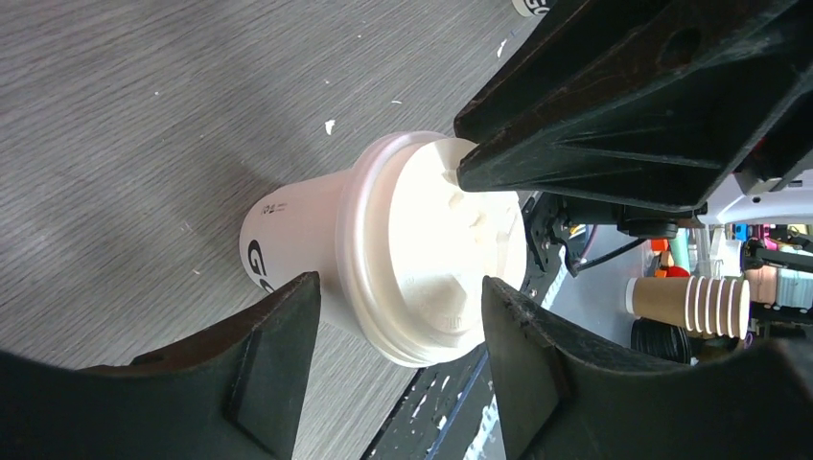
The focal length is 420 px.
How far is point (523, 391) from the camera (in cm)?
9.6
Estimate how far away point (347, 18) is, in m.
0.267
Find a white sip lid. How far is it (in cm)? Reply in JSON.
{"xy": [438, 239], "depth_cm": 14.5}
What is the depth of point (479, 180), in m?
0.145
